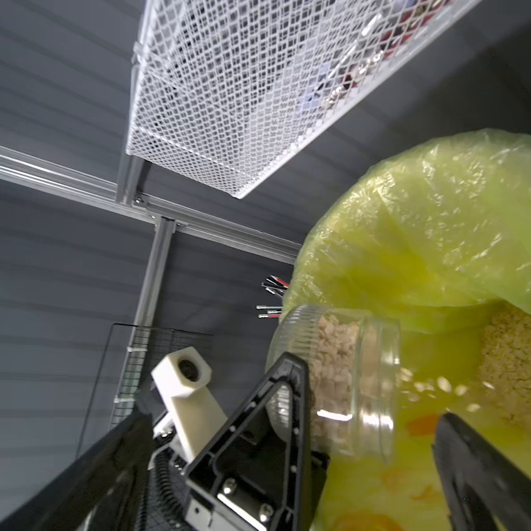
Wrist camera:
Gripper needs to go left or right to reach the jar at pixel (x=345, y=341)? It's right for the jar at pixel (x=345, y=341).
Along the approach direction, how far must the gripper still advance to reach the jar at pixel (x=345, y=341)? Roughly 5.9 cm.
